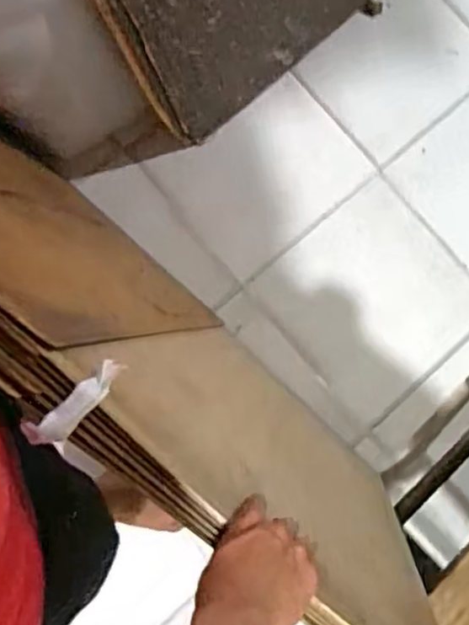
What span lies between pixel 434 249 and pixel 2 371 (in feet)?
3.373

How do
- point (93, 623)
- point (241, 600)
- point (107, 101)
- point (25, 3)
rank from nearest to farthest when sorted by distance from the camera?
point (241, 600), point (25, 3), point (107, 101), point (93, 623)

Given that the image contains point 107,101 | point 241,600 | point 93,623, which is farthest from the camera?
point 93,623

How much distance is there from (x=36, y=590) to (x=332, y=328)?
2.871 feet

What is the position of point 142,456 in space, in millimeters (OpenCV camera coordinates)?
(-71, 114, 554)

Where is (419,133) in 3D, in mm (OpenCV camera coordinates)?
(426, -412, 1381)

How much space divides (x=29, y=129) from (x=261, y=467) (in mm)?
819

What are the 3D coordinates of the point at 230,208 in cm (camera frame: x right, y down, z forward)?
(-0.3, -23.8, 141.5)

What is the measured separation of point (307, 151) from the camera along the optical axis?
1401 mm

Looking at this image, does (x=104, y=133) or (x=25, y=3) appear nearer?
(x=25, y=3)

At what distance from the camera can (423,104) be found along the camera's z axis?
1.387 meters

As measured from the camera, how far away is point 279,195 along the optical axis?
1.409 metres

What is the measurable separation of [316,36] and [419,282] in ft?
1.980

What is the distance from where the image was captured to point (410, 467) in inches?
51.73

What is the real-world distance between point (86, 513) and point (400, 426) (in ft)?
2.182

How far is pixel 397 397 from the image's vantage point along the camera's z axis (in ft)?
4.345

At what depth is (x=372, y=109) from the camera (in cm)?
139.6

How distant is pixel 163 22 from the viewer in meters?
1.016

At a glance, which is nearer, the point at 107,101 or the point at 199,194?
the point at 107,101

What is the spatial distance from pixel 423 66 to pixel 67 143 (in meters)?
0.810

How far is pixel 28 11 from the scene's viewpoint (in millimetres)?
923

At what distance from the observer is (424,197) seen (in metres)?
1.373
